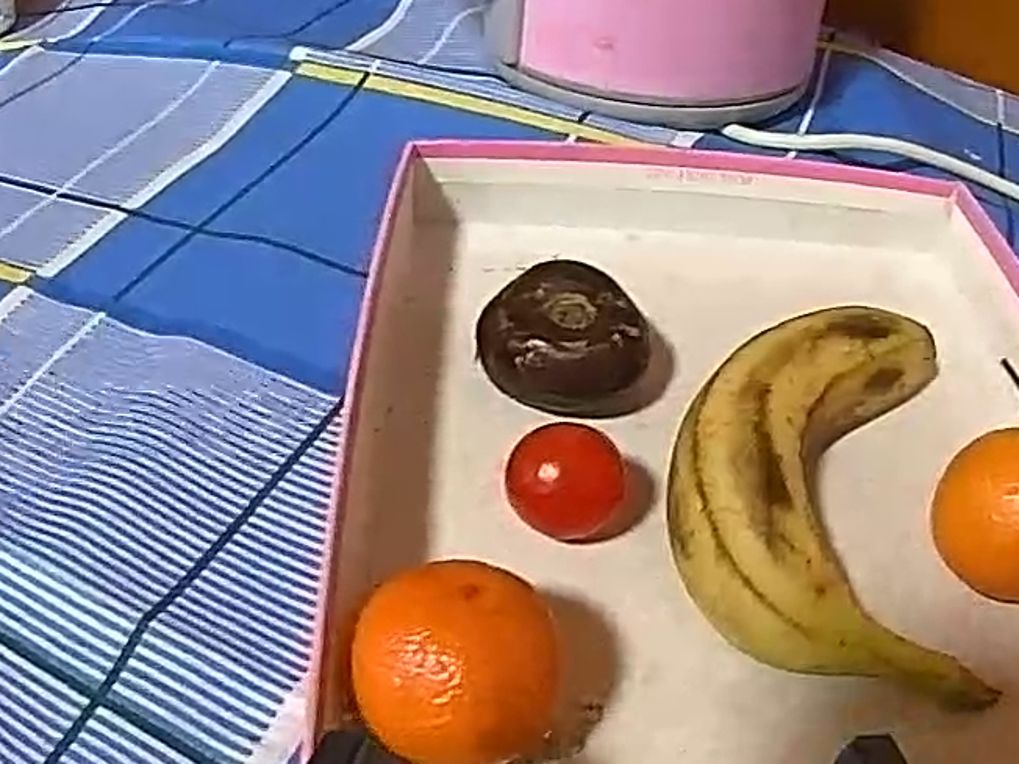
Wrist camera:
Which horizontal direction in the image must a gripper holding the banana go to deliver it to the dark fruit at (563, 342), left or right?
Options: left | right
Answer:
left
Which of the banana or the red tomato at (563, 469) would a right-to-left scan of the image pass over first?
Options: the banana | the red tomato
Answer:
the banana
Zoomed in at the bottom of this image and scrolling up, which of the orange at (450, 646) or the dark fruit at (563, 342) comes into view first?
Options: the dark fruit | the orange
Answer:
the orange
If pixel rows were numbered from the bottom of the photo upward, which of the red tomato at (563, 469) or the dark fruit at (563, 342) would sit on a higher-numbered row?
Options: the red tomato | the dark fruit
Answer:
the dark fruit
